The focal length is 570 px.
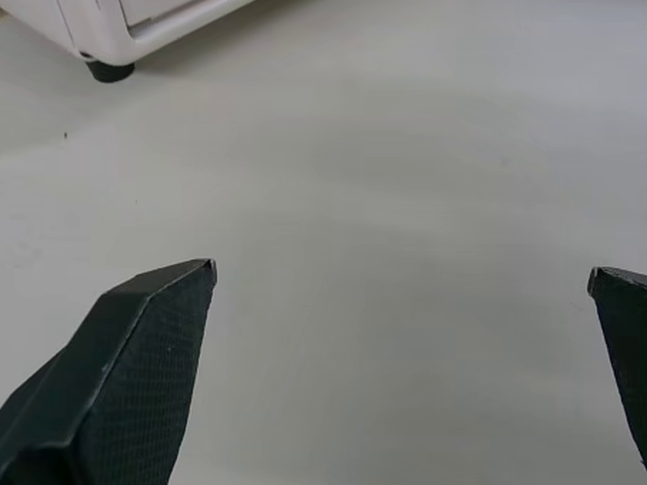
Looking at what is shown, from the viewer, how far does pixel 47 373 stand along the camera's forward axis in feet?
0.215

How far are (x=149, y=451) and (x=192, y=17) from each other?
0.689ft

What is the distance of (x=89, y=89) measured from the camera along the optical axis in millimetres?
260

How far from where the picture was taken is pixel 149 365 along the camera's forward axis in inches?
2.90

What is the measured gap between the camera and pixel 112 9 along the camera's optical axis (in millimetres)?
215

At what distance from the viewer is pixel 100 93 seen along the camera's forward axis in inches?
10.13

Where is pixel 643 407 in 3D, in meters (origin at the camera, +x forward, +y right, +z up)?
(0.079, 0.047, -0.024)

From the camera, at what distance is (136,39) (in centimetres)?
22.8

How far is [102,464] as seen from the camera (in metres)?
0.062

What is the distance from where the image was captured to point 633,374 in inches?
3.27

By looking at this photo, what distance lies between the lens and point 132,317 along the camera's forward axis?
72 mm

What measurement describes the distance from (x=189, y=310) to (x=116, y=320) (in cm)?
1.9

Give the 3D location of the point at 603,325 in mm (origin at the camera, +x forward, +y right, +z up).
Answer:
(93, 48, -14)

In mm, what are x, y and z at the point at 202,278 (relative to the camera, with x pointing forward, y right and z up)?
(97, -20, -6)

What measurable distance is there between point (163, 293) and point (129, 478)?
0.96 inches
